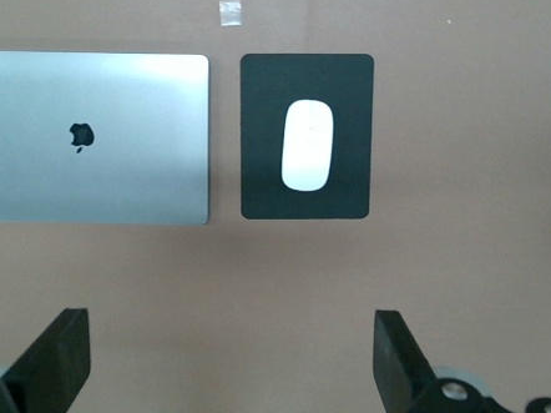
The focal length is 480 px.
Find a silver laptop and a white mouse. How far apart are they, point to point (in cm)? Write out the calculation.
Silver laptop: pixel (75, 136), depth ≈ 58.8 cm
White mouse: pixel (311, 120), depth ≈ 59.8 cm
Difference in the image plane ≈ 28.9 cm
Depth difference = 59.8 − 58.8 = 1.0 cm
Distance = √(difference in the image plane² + depth difference²) = √(28.9² + 1.0²) = 28.9 cm
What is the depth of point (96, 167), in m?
0.594
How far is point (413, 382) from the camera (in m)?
0.112
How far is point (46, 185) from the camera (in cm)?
59.8
